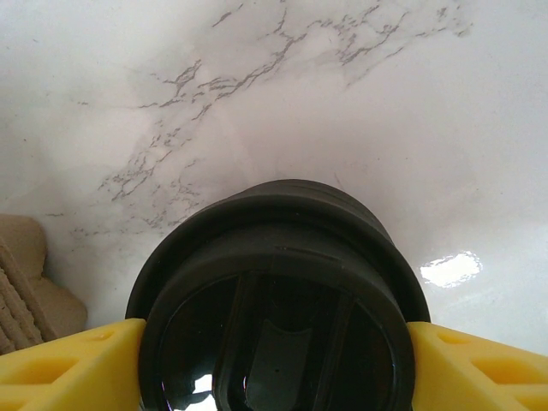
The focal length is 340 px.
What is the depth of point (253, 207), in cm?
9.4
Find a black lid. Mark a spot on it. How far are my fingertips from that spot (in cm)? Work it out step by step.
Where the fingertips would meet: pixel (275, 336), depth ≈ 9.3 cm
Black lid: pixel (280, 307), depth ≈ 8.1 cm
Ahead = object depth - fingertip depth = 8.1 - 9.3 = -1.2 cm
Right of the fingertips ≈ 0.1 cm
Down from the fingertips ≈ -1.2 cm
Total distance = sqrt(ahead^2 + right^2 + down^2) = sqrt((-1.2)^2 + 0.1^2 + (-1.2)^2) = 1.7 cm
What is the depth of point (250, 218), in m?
0.095
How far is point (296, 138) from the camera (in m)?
0.134
